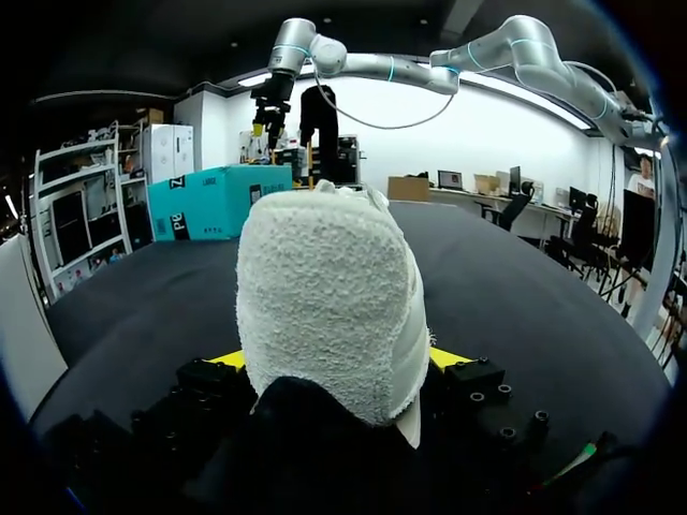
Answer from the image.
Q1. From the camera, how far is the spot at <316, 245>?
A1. ~6 centimetres

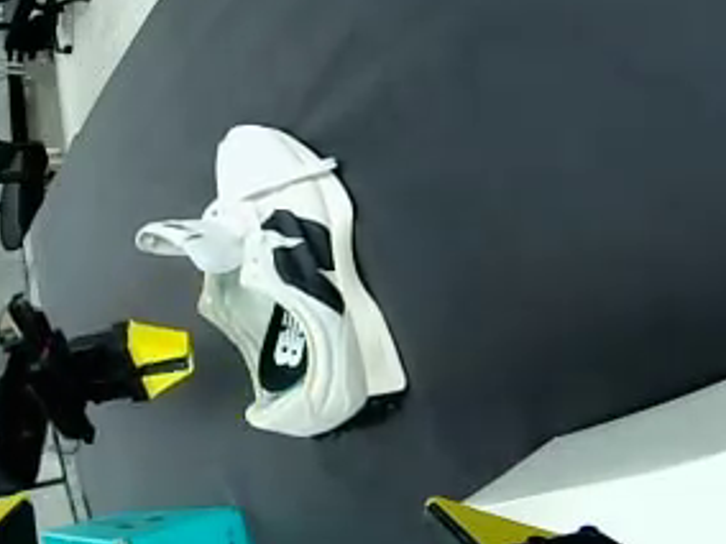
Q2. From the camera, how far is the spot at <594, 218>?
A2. ~33 centimetres

